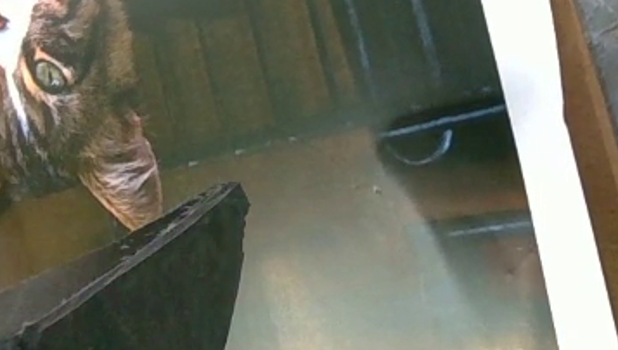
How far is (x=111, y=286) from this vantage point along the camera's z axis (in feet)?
0.32

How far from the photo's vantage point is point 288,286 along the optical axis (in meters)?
0.20

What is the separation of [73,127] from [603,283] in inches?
6.43

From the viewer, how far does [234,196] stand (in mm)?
146

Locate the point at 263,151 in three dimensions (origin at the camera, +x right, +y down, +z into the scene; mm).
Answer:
(-11, -6, 199)

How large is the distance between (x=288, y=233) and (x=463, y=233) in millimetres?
50

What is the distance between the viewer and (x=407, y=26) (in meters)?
0.17

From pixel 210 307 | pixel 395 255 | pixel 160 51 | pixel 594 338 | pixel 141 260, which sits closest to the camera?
pixel 141 260

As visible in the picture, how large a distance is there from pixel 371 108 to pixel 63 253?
0.409ft

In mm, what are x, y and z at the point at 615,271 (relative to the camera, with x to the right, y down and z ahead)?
(64, 20, 150)

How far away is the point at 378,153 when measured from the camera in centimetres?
17.8

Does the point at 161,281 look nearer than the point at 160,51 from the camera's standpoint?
Yes

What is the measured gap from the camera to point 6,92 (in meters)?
0.26

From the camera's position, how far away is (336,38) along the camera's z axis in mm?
180

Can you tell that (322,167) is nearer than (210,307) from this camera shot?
No

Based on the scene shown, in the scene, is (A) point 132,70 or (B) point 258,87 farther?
(A) point 132,70

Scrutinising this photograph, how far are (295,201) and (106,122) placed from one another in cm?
7.0

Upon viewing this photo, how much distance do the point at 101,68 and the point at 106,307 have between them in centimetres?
14.7

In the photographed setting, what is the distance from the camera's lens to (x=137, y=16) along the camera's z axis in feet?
0.72

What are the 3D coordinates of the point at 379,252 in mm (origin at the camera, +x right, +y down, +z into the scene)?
(18, 19, 183)

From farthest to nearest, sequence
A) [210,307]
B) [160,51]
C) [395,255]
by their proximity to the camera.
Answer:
[160,51], [395,255], [210,307]

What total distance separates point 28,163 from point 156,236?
0.15 m

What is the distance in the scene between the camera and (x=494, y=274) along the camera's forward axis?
6.55 inches
